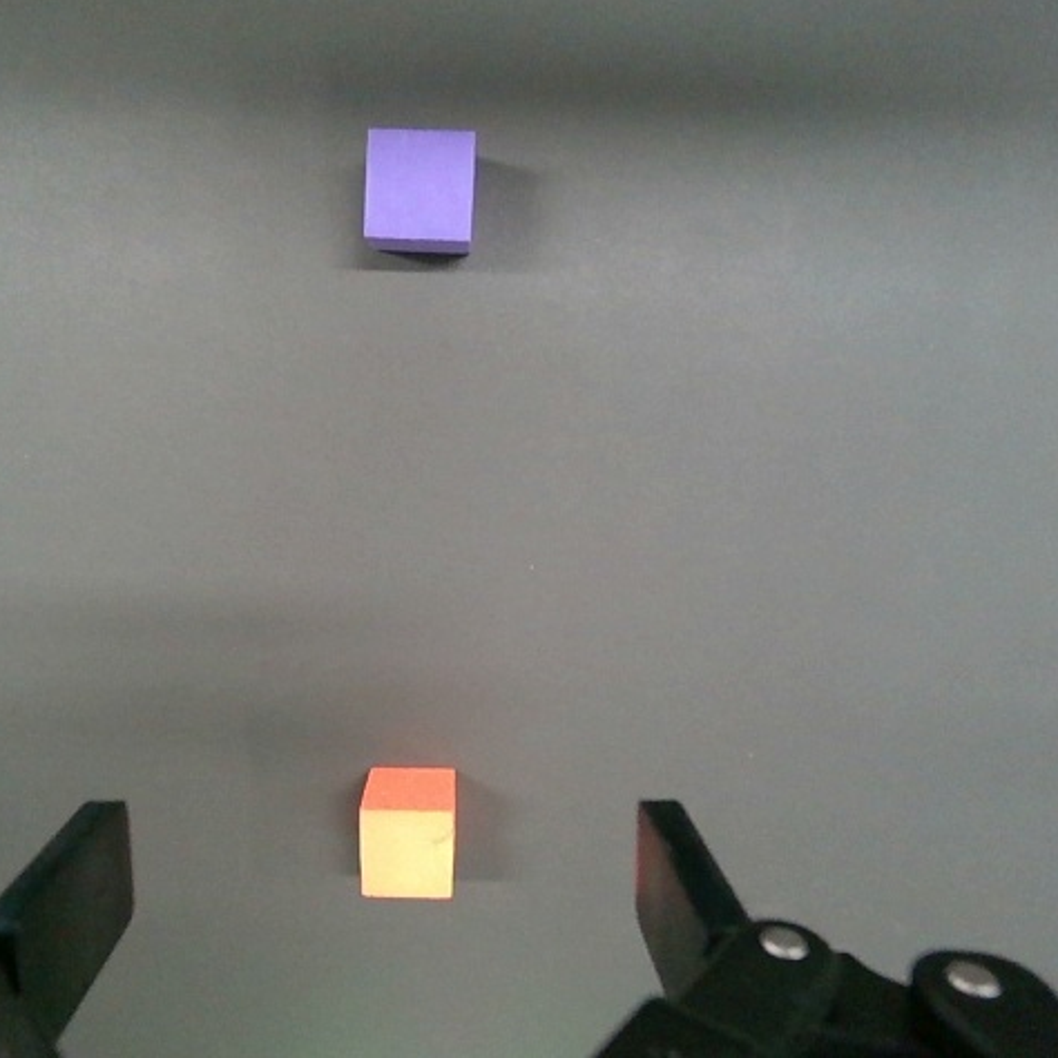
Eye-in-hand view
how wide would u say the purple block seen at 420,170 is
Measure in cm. ~6.0 cm
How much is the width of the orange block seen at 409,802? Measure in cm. ~6.1 cm
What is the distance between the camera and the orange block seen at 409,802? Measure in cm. ~57.6 cm
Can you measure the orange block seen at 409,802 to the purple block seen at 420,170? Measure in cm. ~39.6 cm
